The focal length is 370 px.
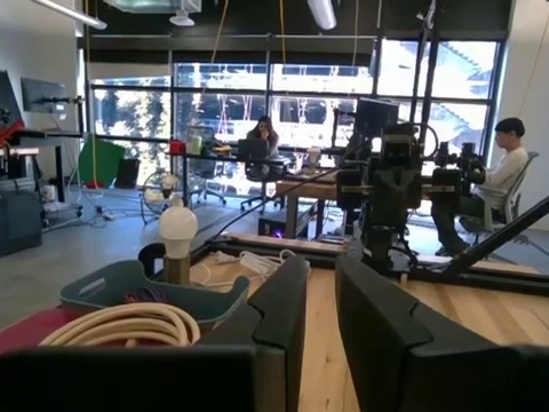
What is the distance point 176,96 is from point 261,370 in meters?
5.205

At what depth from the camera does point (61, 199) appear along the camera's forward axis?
430.2 centimetres

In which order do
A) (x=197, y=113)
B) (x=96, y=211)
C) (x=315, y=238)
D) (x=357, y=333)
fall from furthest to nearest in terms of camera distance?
(x=197, y=113)
(x=96, y=211)
(x=315, y=238)
(x=357, y=333)

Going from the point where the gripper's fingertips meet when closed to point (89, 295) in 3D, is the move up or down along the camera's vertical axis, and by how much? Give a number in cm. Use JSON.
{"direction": "down", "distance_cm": 9.3}

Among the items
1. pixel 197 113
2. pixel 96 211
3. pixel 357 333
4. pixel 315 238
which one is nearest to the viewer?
pixel 357 333

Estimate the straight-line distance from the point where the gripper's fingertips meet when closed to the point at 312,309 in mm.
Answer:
489

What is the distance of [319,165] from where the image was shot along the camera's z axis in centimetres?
270.9

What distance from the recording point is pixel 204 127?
4.854 metres

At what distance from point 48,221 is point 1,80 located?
1408mm

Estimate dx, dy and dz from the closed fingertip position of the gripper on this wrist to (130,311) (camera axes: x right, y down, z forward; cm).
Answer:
(-15.7, 8.5, 26.3)

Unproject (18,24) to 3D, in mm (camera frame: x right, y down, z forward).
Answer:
(-2587, -1838, 3834)

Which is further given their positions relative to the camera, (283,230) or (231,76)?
(231,76)

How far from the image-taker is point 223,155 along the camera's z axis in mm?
4333

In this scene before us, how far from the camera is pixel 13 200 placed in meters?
3.066

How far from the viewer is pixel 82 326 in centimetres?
35.1

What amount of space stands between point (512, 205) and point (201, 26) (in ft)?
13.241

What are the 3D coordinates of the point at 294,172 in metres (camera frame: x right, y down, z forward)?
(0.129, -0.214, 2.353)

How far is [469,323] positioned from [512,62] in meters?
4.184

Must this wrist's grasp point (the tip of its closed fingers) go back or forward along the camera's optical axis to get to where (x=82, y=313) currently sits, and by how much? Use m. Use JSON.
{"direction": "forward", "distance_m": 0.292}

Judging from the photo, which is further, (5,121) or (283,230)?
(5,121)

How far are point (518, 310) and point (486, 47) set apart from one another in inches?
166.54

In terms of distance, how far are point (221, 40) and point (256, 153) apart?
5.566ft

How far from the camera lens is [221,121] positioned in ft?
15.694

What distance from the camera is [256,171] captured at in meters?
4.107

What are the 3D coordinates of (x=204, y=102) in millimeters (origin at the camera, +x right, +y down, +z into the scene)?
(-900, -1332, 4811)

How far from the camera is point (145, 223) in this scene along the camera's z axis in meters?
4.161

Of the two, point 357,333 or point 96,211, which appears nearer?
point 357,333
